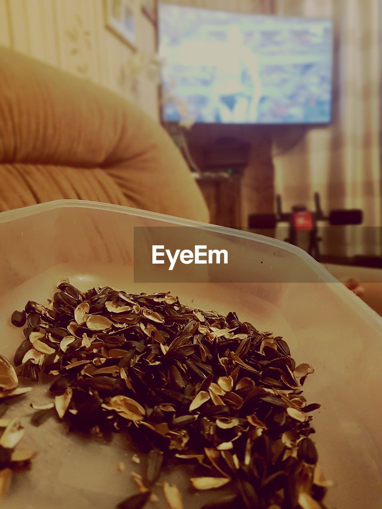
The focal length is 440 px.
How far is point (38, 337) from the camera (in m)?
0.18
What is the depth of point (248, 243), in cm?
18.4
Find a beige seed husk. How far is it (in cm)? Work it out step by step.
Pixel: (209, 482)
Opposite edges: (191, 483), (230, 481)
Apparent size = sqrt((230 - 191)**2 + (483 - 481)**2) = 39 px
Real size ~ 1.2 cm
Distance = focal length * real size / apparent size = 440 * 1.2 / 39 = 13.5 cm
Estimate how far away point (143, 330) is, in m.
0.18
